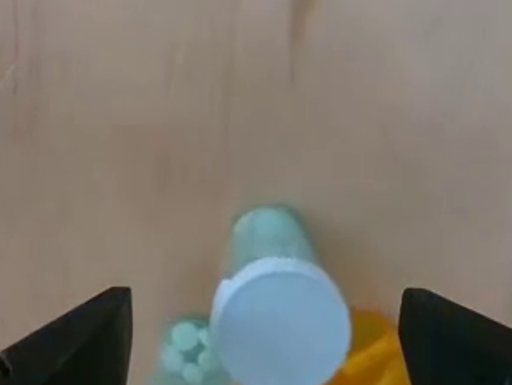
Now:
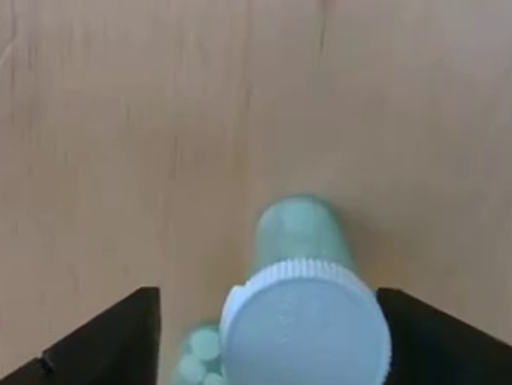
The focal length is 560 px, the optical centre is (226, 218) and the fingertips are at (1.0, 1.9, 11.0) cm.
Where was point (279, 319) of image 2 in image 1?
[263, 307]
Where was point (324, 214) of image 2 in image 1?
[292, 221]
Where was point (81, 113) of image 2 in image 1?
[76, 128]
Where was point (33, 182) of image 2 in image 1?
[29, 189]
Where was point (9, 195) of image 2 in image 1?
[5, 201]
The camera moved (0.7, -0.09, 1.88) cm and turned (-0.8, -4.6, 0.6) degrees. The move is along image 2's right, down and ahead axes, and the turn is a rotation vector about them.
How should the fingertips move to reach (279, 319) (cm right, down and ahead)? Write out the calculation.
Same point in image 1: (263, 307)
Lens distortion: small
With the camera's turn undone = (263, 307) rotated by (0.8, 4.6, -0.6) degrees = (309, 299)
Shift in x = 309 − 279 = 30 px
Pixels from centre = 309 − 226 = 83 px
Depth = (focal length × move right − pixels from centre × move ahead) ÷ shift = (560 × 0.7 − 83 × 1.88) ÷ 30 = (392 − 156.04) ÷ 30 = 235.96 ÷ 30 = 7.9 cm
Right of the camera = (x − centre x) × depth ÷ focal length = (279 − 226) × 7.9 ÷ 560 = 0.7 cm
Down from the camera = (y − centre y) × depth ÷ focal length = (319 − 218) × 7.9 ÷ 560 = 1.4 cm
From the fingertips = (right, down, depth) − fingertips = (0.7, 1.4, 7.9) − (1.0, 1.9, 11.0) = (-0.3, -0.5, -3.1) cm
Between the fingers? maybe
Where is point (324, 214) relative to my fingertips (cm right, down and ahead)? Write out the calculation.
Same point in image 1: (292, 221)
Lens distortion: small
With the camera's turn undone = (292, 221) rotated by (0.8, 4.6, -0.6) degrees = (338, 212)
Shift in x = 338 − 324 = 14 px
Pixels from centre = 338 − 226 = 112 px
Depth = (focal length × move right − pixels from centre × move ahead) ÷ shift = (560 × 0.7 − 112 × 1.88) ÷ 14 = (392 − 210.56) ÷ 14 = 181.44 ÷ 14 = 13.0 cm
Right of the camera = (x − centre x) × depth ÷ focal length = (324 − 226) × 13.0 ÷ 560 = 2.3 cm
Down from the camera = (y − centre y) × depth ÷ focal length = (214 − 218) × 13.0 ÷ 560 = -0.1 cm
From the fingertips = (right, down, depth) − fingertips = (2.3, -0.1, 13.0) − (1.0, 1.9, 11.0) = (1.3, -2.0, 2.0) cm
Between the fingers? no
